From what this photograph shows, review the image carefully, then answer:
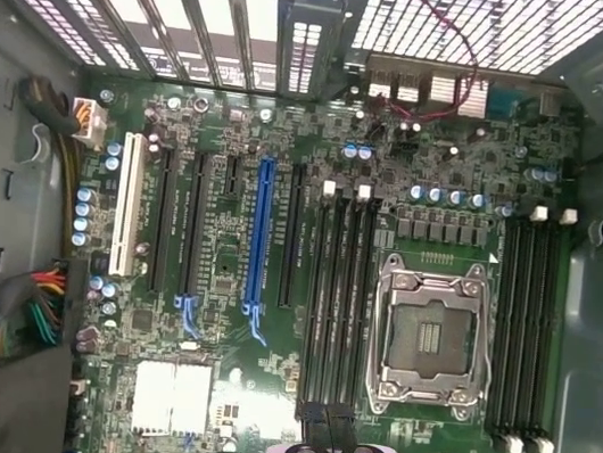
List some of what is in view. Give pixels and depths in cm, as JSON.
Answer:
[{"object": "motherboard", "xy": [201, 314], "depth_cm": 27.9}, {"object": "ram", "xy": [335, 347], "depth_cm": 28.2}, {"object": "CPU socket", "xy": [428, 334], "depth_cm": 28.5}]

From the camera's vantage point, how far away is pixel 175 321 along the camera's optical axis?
0.277 m

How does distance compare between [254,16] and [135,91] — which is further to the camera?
[135,91]

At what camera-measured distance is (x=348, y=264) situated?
28.4 cm

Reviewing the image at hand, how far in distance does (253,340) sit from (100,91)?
184mm

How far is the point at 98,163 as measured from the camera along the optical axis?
28.0 centimetres

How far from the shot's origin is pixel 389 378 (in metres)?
0.279

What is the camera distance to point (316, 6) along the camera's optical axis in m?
0.186

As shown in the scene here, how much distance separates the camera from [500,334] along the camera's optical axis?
11.28 inches

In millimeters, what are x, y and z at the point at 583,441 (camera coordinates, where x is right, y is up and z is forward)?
(172, -131, 264)

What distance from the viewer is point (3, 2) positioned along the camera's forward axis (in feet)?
0.673

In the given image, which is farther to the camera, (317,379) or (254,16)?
(317,379)

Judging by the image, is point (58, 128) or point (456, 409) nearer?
point (58, 128)

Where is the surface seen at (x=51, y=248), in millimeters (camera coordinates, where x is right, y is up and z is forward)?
(-149, -13, 266)

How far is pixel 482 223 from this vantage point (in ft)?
0.964

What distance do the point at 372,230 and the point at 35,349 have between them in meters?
0.199

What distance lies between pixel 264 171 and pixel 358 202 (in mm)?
61

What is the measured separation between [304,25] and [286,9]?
12 mm
